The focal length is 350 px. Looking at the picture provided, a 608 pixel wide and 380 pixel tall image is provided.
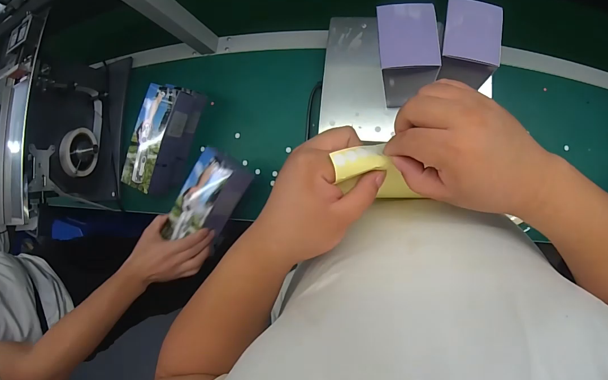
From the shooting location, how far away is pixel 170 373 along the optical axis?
12.35 inches

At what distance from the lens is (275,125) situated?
661 mm

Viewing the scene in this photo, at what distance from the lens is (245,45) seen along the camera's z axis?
67.9 cm

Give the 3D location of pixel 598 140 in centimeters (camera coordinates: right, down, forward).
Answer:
(55.4, -11.7, 49.2)

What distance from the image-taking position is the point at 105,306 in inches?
18.45

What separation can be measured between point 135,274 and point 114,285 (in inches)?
1.72

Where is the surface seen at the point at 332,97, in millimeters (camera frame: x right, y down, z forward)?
(42, -148, 547)

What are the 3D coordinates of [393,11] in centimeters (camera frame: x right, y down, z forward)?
(8.5, -19.5, 33.3)

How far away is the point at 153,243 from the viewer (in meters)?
0.529

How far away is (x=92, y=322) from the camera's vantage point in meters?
0.462

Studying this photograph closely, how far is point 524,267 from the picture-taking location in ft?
0.794

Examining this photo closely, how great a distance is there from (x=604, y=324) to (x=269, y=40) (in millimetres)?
708

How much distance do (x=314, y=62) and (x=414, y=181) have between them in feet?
1.560

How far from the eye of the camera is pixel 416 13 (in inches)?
12.87

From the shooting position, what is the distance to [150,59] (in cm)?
72.0
